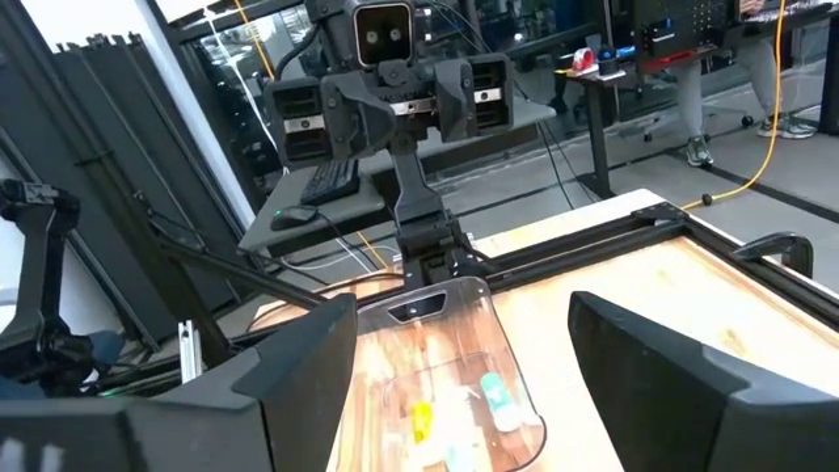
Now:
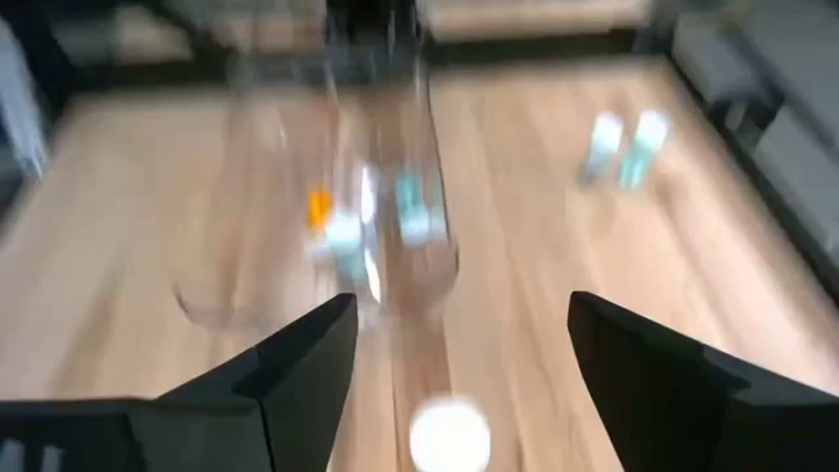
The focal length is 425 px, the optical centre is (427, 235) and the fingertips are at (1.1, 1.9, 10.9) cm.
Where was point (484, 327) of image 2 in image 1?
out of view
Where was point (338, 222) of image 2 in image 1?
[440, 426]
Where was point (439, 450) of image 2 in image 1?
out of view
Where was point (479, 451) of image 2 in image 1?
out of view
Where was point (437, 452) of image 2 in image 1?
out of view
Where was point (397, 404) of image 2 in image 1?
out of view
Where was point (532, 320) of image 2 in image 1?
out of view
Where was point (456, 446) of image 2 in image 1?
out of view
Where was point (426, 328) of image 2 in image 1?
out of view
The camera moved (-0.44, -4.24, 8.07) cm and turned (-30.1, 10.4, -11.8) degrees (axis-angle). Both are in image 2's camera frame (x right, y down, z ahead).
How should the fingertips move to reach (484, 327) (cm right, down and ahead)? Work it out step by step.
Same point in image 1: out of view, so can't triangulate
Depth ≈ 34.5 cm
Right of the camera = (x - centre x) * depth / focal length = (484 - 427) * 34.5 / 425 = 4.6 cm
Down from the camera = (y - centre y) * depth / focal length = (327 - 235) * 34.5 / 425 = 7.5 cm
From the fingertips = (right, down, depth) - fingertips = (4.6, 7.5, 34.5) - (1.1, 1.9, 10.9) = (3.5, 5.6, 23.6) cm
Between the fingers? no
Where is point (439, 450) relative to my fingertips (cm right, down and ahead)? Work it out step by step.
Same point in image 1: out of view, so can't triangulate
Depth ≈ 23.8 cm
Right of the camera = (x - centre x) * depth / focal length = (439 - 427) * 23.8 / 425 = 0.7 cm
Down from the camera = (y - centre y) * depth / focal length = (450 - 235) * 23.8 / 425 = 12.0 cm
From the fingertips = (right, down, depth) - fingertips = (0.7, 12.0, 23.8) - (1.1, 1.9, 10.9) = (-0.4, 10.1, 12.9) cm
Between the fingers? no
